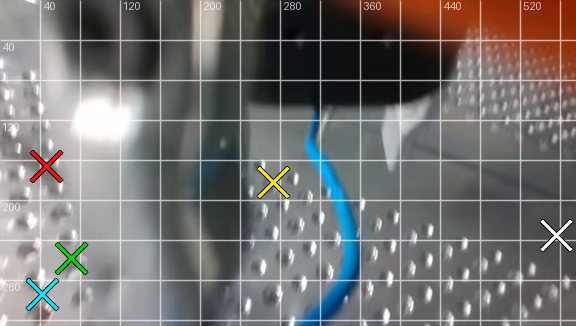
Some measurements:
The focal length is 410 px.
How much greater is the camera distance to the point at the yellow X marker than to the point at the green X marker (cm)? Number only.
6.5

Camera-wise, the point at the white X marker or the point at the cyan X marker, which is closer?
point at the cyan X marker

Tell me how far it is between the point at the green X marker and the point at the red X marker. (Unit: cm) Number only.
6.2

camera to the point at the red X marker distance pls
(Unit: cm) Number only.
21.4

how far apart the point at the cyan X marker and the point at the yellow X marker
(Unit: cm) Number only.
12.6

